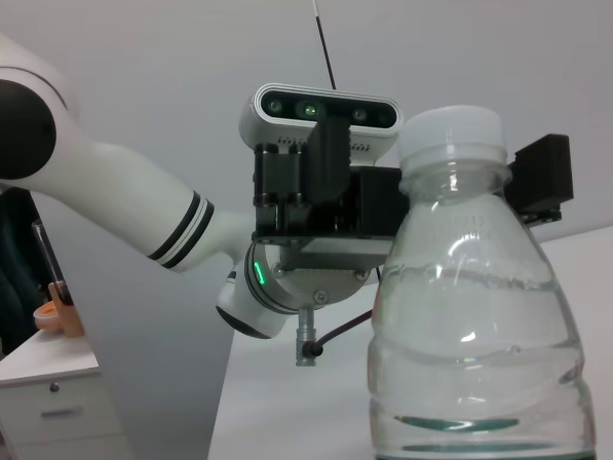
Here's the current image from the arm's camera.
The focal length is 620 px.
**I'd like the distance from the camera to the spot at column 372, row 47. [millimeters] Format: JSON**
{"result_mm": 754}

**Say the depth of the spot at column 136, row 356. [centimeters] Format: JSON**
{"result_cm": 84.5}

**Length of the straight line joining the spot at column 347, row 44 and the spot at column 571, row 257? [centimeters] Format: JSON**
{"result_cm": 37.2}

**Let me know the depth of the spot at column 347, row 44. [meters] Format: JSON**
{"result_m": 0.753}

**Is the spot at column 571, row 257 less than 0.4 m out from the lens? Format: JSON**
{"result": false}

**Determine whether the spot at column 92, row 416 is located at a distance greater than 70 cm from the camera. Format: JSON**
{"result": true}

